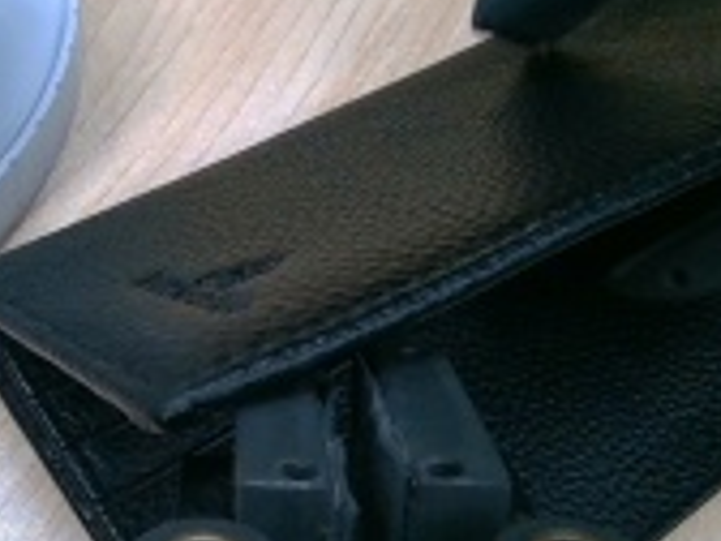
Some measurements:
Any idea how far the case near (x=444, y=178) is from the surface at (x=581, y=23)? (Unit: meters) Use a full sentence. The segment joining the case near (x=444, y=178) and the surface at (x=581, y=23) has a length of 0.067 meters.
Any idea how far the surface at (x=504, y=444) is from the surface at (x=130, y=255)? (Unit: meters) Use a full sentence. The segment joining the surface at (x=504, y=444) and the surface at (x=130, y=255) has a length of 0.075 meters.
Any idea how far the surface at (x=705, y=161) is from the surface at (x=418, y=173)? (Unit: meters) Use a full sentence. The segment joining the surface at (x=705, y=161) and the surface at (x=418, y=173) has a length of 0.035 meters.
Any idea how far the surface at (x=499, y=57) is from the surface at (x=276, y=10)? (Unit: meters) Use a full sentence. The segment joining the surface at (x=499, y=57) and the surface at (x=276, y=10) has a length of 0.061 meters.
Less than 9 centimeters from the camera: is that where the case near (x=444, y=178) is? no
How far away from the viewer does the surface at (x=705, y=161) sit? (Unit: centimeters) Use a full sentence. The surface at (x=705, y=161) sits 10.8 centimeters from the camera.
